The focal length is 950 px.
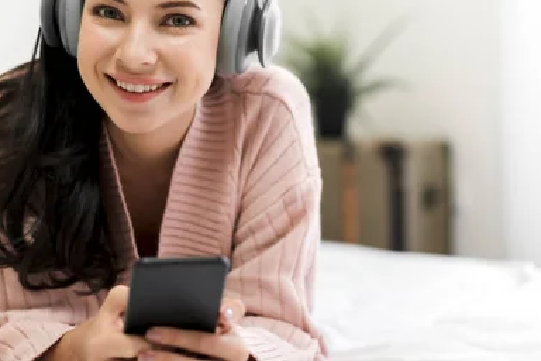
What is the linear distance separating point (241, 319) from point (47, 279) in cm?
23

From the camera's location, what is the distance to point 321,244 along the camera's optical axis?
1976 mm

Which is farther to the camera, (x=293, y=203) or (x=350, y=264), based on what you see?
(x=350, y=264)

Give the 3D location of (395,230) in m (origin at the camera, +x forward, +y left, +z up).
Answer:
(2.47, -0.32, -0.13)

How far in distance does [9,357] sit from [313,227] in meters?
0.37

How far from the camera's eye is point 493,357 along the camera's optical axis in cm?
110

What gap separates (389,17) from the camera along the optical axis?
2.82 m

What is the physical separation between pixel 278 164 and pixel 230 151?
0.20 ft

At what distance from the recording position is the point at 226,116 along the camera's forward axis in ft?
3.81

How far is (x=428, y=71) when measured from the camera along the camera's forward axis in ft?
8.87

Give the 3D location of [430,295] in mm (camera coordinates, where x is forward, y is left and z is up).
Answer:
(1456, -245, -176)

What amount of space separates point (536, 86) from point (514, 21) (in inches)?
7.2

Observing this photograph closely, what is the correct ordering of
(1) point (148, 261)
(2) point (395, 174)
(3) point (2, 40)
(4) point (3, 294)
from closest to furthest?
(1) point (148, 261) → (4) point (3, 294) → (3) point (2, 40) → (2) point (395, 174)

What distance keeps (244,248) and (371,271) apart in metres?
0.58

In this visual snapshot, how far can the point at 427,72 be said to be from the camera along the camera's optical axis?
2706 millimetres

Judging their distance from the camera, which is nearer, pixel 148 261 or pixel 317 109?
pixel 148 261

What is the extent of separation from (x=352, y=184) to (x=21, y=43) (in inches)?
46.1

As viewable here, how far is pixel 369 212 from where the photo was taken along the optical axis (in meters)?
2.47

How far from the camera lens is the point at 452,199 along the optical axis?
2612 millimetres

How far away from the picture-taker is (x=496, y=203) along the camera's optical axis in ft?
8.14

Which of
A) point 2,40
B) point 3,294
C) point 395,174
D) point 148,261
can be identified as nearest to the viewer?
point 148,261

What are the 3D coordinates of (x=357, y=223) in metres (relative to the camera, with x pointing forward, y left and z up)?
(2.49, -0.23, -0.11)

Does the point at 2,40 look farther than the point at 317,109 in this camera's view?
No
